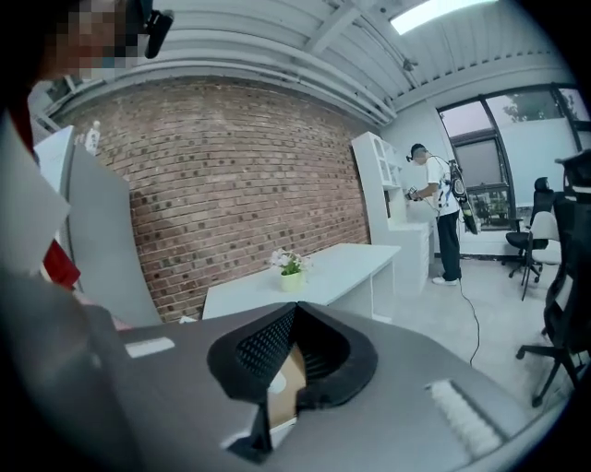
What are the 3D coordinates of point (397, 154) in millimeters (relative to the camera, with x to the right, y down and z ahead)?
(1646, -1321, 1822)

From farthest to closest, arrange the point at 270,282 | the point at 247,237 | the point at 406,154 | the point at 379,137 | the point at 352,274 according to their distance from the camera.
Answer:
the point at 406,154 → the point at 379,137 → the point at 247,237 → the point at 270,282 → the point at 352,274

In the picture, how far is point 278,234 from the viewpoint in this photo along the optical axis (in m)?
1.054

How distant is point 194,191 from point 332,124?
1664 millimetres

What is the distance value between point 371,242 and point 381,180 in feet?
2.632

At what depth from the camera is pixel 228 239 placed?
867 millimetres

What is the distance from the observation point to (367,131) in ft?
6.062

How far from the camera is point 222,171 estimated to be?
0.839m

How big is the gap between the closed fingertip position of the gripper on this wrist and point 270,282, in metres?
0.694

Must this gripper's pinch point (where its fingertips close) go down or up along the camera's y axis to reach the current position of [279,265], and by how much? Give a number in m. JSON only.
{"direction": "down", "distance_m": 0.088}

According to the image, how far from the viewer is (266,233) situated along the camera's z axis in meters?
1.005

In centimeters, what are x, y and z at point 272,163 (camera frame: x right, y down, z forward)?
(-19.8, -56.3, 103.0)

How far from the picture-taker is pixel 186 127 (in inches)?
26.94

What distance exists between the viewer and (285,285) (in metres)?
0.600

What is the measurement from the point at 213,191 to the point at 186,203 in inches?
7.42

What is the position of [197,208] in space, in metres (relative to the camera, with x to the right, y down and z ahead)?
(-0.637, -0.162, 0.765)

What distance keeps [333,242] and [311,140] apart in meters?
1.055

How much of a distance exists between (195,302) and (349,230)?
60.11 inches

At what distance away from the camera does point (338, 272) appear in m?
0.720

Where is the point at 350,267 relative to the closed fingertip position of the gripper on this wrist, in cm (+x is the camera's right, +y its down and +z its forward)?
(30.5, 13.8, 64.2)

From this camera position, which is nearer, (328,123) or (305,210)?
(305,210)

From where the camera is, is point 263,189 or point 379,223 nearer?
point 263,189

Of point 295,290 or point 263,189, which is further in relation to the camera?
point 263,189

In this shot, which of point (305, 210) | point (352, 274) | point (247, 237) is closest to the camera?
point (352, 274)

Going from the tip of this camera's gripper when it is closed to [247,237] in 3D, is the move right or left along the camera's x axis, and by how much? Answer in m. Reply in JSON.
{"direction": "left", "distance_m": 0.339}

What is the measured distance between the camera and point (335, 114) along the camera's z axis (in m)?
1.464

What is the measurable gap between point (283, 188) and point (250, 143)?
445 mm
